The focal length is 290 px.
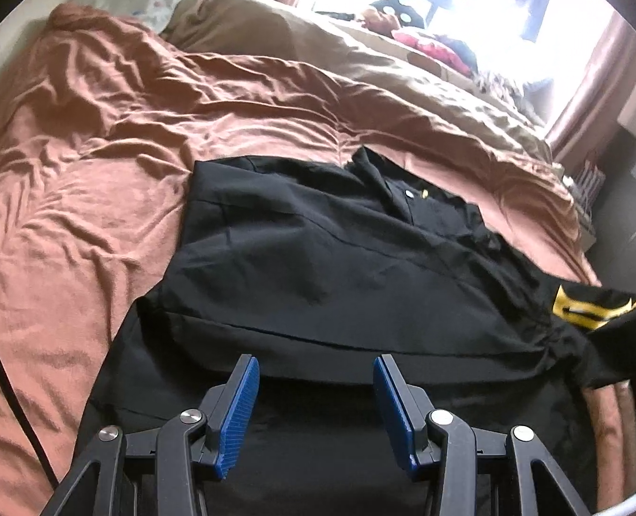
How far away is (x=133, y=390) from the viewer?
5.55 inches

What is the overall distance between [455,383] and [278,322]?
0.507 feet

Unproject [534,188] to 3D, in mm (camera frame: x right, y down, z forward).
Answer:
(573, -201, 599)

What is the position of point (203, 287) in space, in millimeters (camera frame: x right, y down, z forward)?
(-83, 20, 200)

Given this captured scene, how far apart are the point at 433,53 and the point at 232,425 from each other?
1.642 m

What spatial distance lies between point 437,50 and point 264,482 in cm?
169.1

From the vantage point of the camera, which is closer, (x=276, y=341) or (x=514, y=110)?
(x=276, y=341)

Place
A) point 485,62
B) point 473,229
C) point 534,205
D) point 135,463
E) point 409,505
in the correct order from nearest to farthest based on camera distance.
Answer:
point 135,463 < point 409,505 < point 473,229 < point 534,205 < point 485,62

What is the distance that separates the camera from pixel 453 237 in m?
0.365

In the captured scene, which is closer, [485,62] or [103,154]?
[103,154]

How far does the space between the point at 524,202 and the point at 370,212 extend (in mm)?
541

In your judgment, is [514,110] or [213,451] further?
[514,110]

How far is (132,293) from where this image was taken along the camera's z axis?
7.83 inches

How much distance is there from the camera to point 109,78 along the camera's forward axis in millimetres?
355

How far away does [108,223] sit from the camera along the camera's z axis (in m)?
0.239

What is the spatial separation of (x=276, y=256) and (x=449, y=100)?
0.818m

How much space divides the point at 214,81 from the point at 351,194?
40.4 cm

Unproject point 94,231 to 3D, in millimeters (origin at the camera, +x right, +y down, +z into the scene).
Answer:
(-222, -32, 226)

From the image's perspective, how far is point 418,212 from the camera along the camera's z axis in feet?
1.252

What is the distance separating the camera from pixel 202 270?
0.209 meters

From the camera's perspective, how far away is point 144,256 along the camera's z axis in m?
0.223

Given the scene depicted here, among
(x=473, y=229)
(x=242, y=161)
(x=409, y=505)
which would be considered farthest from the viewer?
(x=473, y=229)

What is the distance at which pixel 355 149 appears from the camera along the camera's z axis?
1.593ft
